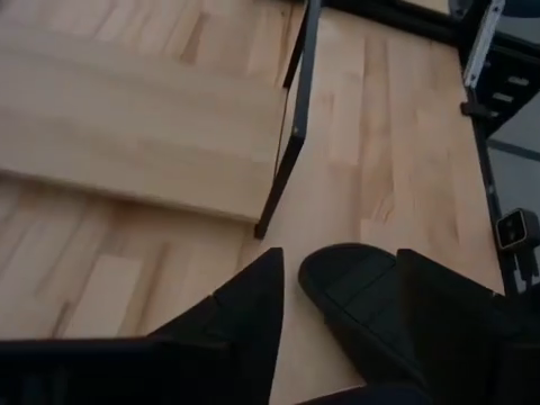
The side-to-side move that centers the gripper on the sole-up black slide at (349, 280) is 3.0 centimeters to the right.
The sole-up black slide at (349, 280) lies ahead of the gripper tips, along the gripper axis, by 22.1 centimeters.
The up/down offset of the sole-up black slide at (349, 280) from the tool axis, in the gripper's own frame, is 13.9 centimeters down.
